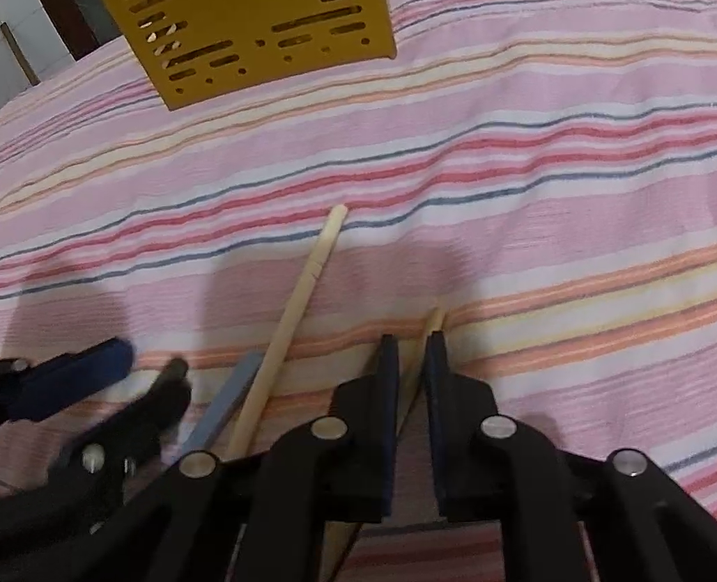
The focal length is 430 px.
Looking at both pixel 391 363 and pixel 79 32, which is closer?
pixel 391 363

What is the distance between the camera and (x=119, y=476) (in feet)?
0.340

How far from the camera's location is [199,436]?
13.1 centimetres

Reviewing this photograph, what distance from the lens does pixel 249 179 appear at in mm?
182

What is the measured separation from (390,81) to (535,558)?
0.670ft

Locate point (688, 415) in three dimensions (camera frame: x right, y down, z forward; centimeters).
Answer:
(9.5, 4.1, 9.6)

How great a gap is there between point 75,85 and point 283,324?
0.359m

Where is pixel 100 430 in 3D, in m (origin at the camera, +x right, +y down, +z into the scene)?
(-0.078, 0.044, 0.108)

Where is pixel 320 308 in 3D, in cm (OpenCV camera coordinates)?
(-1.3, 0.6, 14.4)

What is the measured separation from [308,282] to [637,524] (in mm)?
123

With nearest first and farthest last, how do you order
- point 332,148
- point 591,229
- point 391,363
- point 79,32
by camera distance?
1. point 391,363
2. point 591,229
3. point 332,148
4. point 79,32

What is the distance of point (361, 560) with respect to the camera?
0.343 feet

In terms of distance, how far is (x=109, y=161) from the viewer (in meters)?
0.225

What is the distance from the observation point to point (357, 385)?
101 mm

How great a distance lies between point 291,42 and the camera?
20.5 centimetres

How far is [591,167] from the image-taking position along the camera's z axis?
14.1 cm

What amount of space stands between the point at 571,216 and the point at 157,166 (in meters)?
0.202

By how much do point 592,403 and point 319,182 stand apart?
12.9 centimetres

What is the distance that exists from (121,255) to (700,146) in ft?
0.872

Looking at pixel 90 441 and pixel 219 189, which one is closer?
pixel 90 441

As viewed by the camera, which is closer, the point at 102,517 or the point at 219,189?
the point at 102,517

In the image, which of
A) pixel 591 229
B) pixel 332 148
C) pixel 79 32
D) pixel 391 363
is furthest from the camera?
pixel 79 32

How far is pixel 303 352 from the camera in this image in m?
0.138
